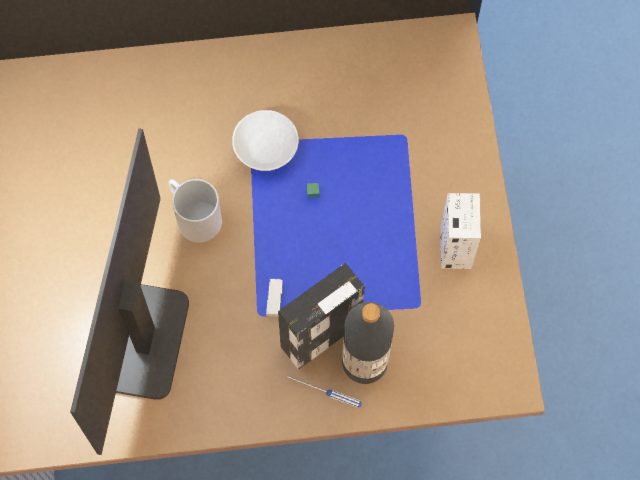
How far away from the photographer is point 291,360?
276.4 centimetres

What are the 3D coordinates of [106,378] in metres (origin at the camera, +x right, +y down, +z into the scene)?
(-0.372, 0.241, 2.514)

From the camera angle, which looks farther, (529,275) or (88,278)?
(529,275)

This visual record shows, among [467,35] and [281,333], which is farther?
[467,35]

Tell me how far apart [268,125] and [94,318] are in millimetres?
730

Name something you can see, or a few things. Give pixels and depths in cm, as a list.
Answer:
- bottle (367,342): 252.5 cm
- mug (196,209): 287.4 cm

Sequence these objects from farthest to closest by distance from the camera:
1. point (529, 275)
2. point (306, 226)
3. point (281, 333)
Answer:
1. point (529, 275)
2. point (306, 226)
3. point (281, 333)

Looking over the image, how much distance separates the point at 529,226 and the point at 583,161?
24.1 cm

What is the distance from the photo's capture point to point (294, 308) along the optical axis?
257.0 cm

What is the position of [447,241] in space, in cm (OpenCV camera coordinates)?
(23.9, 0.3, 270.2)

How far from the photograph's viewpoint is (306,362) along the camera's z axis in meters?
2.757

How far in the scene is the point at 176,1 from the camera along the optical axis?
9.376ft

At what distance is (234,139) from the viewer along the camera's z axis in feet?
9.484

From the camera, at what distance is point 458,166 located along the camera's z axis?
291.5cm

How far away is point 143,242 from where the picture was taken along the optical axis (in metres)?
2.657

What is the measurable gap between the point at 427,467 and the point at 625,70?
123.5 centimetres

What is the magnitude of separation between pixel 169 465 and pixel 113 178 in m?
0.941

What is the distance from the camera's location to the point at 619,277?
3732 mm
